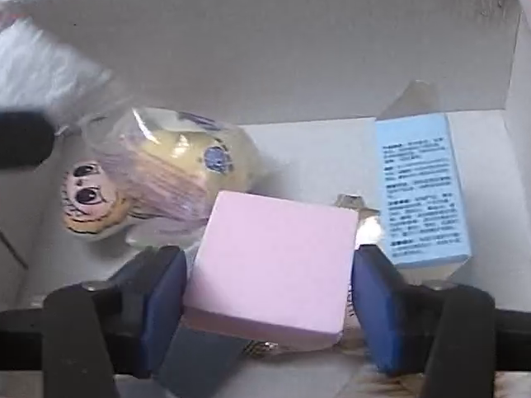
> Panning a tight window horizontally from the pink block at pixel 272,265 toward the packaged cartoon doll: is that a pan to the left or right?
Left.
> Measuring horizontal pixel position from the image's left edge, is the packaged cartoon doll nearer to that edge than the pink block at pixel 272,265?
Yes.
